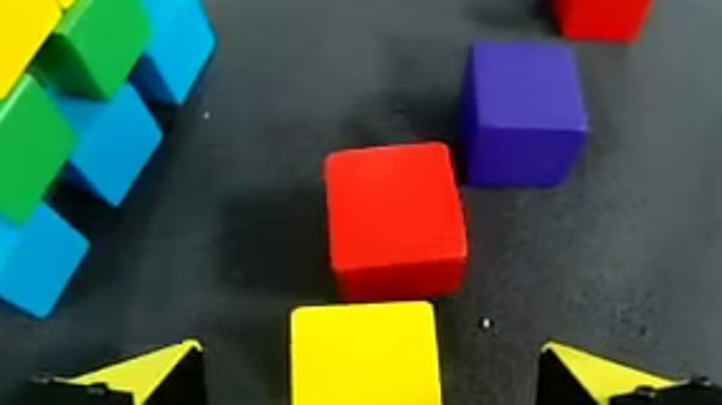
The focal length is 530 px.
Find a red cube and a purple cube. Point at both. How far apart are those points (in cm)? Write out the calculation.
Red cube: pixel (399, 236), depth ≈ 11.9 cm
Purple cube: pixel (528, 127), depth ≈ 13.2 cm
Gap across the image ≈ 4.2 cm
Depth gap = 13.2 - 11.9 = 1.3 cm
Straight-line distance = √(gap across the image² + depth gap²) = √(4.2² + 1.3²) = 4.4 cm
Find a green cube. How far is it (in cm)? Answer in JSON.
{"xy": [3, 148], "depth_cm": 10.7}
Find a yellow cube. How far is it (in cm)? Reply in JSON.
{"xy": [363, 363], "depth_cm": 10.4}
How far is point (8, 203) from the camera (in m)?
0.113
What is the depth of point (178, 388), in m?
0.096
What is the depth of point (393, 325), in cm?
10.8
